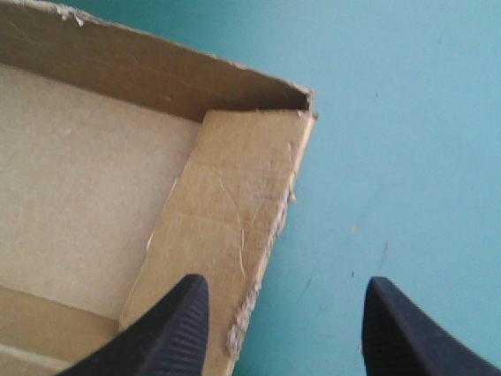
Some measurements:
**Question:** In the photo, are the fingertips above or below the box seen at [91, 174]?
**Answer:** below

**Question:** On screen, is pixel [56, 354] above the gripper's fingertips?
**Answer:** no

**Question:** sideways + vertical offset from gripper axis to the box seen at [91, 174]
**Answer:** left by 147 mm, down by 33 mm

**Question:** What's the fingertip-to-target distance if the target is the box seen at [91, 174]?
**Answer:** 262 mm

